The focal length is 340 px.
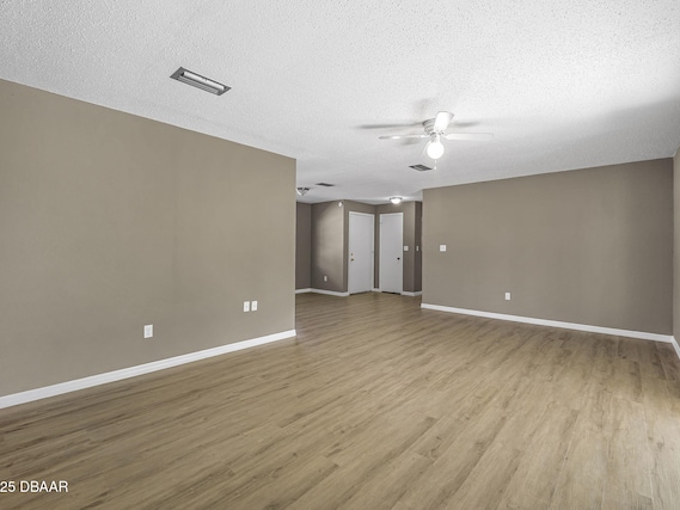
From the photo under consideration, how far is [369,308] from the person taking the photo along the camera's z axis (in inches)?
264

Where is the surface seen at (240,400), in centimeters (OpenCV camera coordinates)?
(-79, 117, 274)

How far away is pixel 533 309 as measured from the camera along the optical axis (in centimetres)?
534

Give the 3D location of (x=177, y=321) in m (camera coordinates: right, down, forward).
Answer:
(-1.67, 0.69, 3.56)

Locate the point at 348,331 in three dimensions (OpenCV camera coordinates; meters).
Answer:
(0.13, 1.11, 4.91)

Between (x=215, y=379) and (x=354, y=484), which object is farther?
(x=215, y=379)

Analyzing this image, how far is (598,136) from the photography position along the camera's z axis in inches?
138

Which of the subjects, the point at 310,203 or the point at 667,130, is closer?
the point at 667,130

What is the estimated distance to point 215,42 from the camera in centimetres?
207

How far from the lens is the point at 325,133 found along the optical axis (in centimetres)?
361

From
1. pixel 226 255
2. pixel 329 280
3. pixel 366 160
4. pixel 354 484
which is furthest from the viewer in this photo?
pixel 329 280

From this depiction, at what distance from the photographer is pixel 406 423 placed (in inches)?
92.4

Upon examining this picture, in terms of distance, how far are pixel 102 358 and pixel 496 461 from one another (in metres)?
3.23

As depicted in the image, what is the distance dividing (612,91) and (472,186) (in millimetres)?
3583

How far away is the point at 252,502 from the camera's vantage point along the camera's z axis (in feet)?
5.39

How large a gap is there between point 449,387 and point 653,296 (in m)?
3.55

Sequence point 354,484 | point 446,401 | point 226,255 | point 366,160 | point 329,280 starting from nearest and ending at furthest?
point 354,484 < point 446,401 < point 226,255 < point 366,160 < point 329,280

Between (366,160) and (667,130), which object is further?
(366,160)

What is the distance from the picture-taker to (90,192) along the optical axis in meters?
3.02

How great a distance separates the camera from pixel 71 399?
9.09ft

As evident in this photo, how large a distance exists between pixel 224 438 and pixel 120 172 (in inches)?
98.9

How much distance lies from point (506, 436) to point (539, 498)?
55cm

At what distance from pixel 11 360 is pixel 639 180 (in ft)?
23.0
